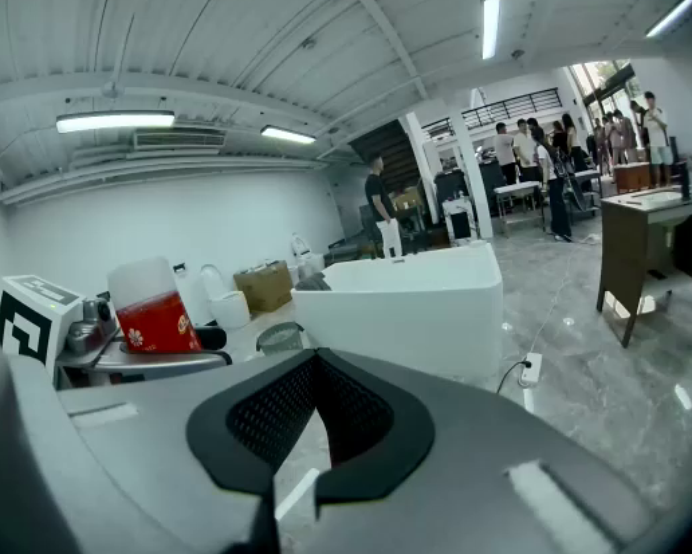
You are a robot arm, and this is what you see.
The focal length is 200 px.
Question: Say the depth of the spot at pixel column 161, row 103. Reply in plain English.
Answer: It's about 1.11 m away.

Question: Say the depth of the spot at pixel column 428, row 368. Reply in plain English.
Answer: It's about 1.17 m away.

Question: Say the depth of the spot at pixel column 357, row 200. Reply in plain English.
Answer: It's about 5.69 m away.

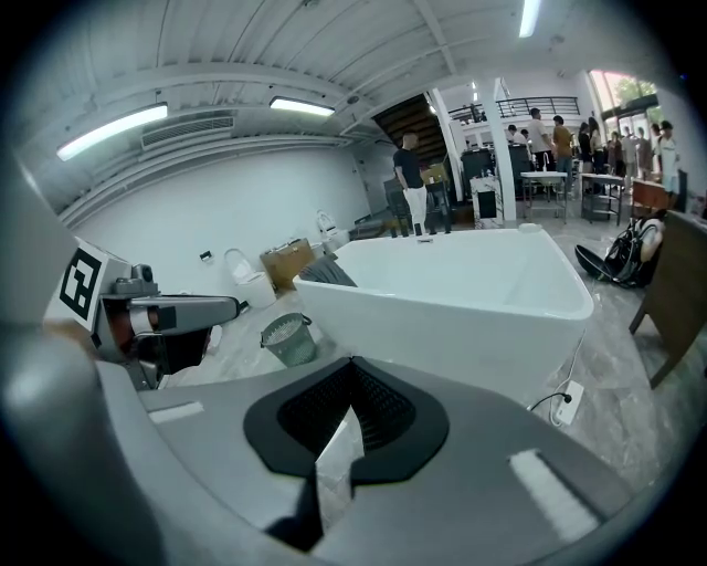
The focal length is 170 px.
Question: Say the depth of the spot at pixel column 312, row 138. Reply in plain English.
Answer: It's about 2.75 m away.

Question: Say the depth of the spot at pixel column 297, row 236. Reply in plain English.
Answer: It's about 3.13 m away.

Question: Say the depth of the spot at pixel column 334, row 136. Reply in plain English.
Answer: It's about 3.16 m away.

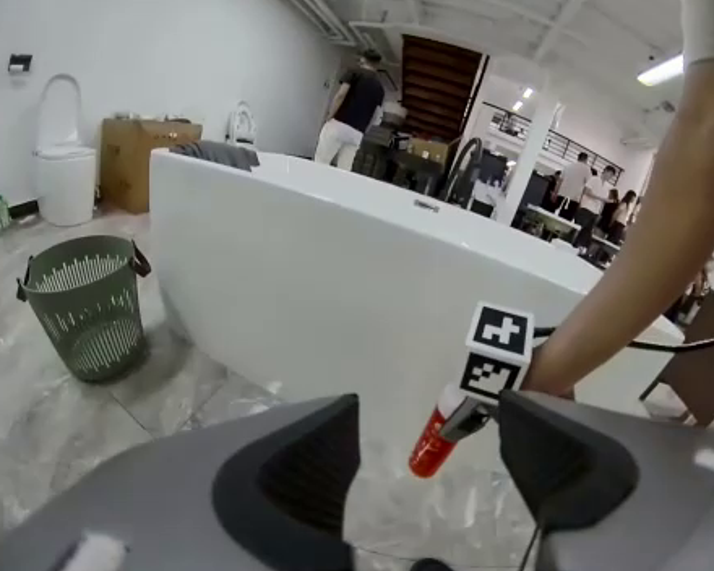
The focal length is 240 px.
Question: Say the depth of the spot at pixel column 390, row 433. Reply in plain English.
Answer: It's about 0.57 m away.

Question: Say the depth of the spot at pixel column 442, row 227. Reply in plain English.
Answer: It's about 0.90 m away.

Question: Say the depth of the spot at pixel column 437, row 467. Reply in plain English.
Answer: It's about 0.30 m away.

